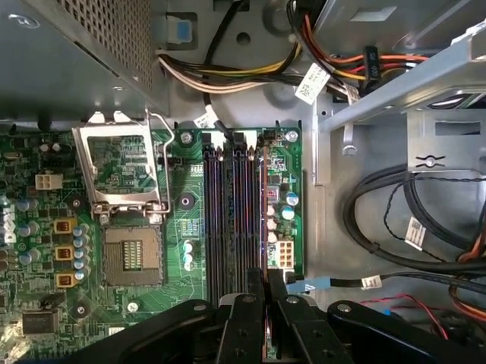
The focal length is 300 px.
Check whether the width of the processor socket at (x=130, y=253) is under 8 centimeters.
yes
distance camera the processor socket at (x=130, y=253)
Seen from the camera, the processor socket at (x=130, y=253) lies at a depth of 20.7 centimeters.
